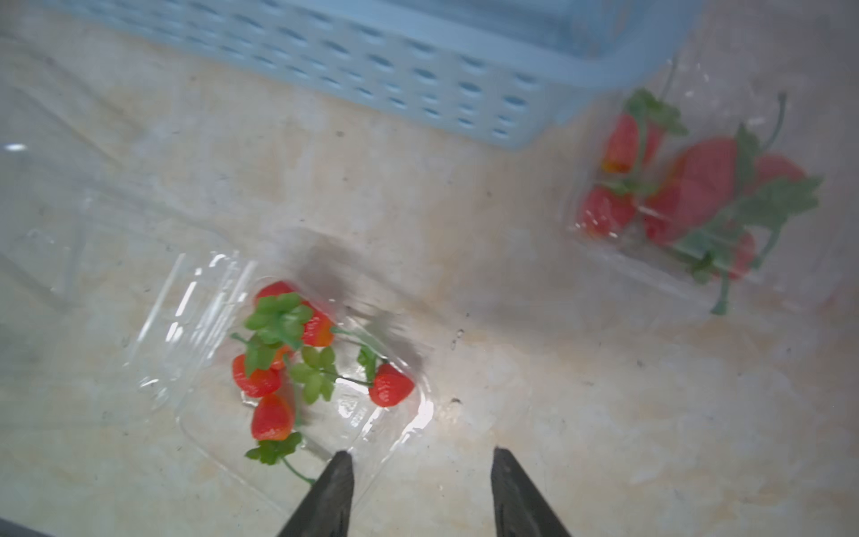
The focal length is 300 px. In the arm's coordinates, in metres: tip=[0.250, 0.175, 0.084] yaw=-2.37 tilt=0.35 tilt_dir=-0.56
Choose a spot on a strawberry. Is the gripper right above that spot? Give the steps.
Strawberry: at (392, 388)
Spot straight below the gripper: (437, 364)
Error right in the picture: about -0.022 m
Error up in the picture: about -0.008 m
Picture right, in the arm's axes = (cos(yaw), sin(yaw)) = (cos(-2.37), sin(-2.37)) = (-0.717, -0.697)
Picture up, in the arm's axes = (-sin(yaw), cos(yaw)) = (0.697, -0.717)
Move = error right * picture right + error up * picture up = -0.022 * (-0.717, -0.697) + (-0.008) * (0.697, -0.717) = (0.010, 0.021) m
Target = tip + move = (0.250, 0.175) + (0.010, 0.021) = (0.260, 0.196) m
Distance to move = sqrt(0.010^2 + 0.021^2) = 0.023 m
Lined up (within 0.02 m)? 0.023 >= 0.02, so no
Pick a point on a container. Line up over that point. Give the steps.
Container: at (759, 53)
Spot straight below the gripper: (437, 364)
Error right in the picture: about 0.133 m
Error up in the picture: about 0.134 m
Picture right, in the arm's axes = (cos(yaw), sin(yaw)) = (cos(-2.37), sin(-2.37)) = (-0.717, -0.697)
Picture up, in the arm's axes = (-sin(yaw), cos(yaw)) = (0.697, -0.717)
Move = error right * picture right + error up * picture up = 0.133 * (-0.717, -0.697) + 0.134 * (0.697, -0.717) = (-0.002, -0.189) m
Target = tip + move = (0.250, 0.175) + (-0.002, -0.189) = (0.248, -0.014) m
Distance to move = sqrt((-0.002)^2 + (-0.189)^2) = 0.189 m
Lined up before moving (within 0.02 m)? 0.189 >= 0.02, so no
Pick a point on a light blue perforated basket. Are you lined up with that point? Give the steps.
Light blue perforated basket: at (505, 49)
Spot straight below the gripper: (437, 364)
Error right in the picture: about 0.018 m
Error up in the picture: about 0.102 m
Picture right, in the arm's axes = (cos(yaw), sin(yaw)) = (cos(-2.37), sin(-2.37)) = (-0.717, -0.697)
Picture up, in the arm's axes = (-sin(yaw), cos(yaw)) = (0.697, -0.717)
Move = error right * picture right + error up * picture up = 0.018 * (-0.717, -0.697) + 0.102 * (0.697, -0.717) = (0.058, -0.086) m
Target = tip + move = (0.250, 0.175) + (0.058, -0.086) = (0.308, 0.089) m
Distance to move = sqrt(0.058^2 + (-0.086)^2) = 0.104 m
Lined up (within 0.02 m)? 0.104 >= 0.02, so no
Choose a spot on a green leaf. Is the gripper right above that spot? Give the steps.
Green leaf: at (302, 372)
Spot straight below the gripper: (437, 364)
Error right in the picture: about -0.066 m
Error up in the picture: about 0.000 m
Picture right, in the arm's axes = (cos(yaw), sin(yaw)) = (cos(-2.37), sin(-2.37)) = (-0.717, -0.697)
Picture up, in the arm's axes = (-sin(yaw), cos(yaw)) = (0.697, -0.717)
Move = error right * picture right + error up * picture up = -0.066 * (-0.717, -0.697) + 0.000 * (0.697, -0.717) = (0.047, 0.046) m
Target = tip + move = (0.250, 0.175) + (0.047, 0.046) = (0.297, 0.221) m
Distance to move = sqrt(0.047^2 + 0.046^2) = 0.066 m
Lined up (within 0.02 m)? 0.066 >= 0.02, so no
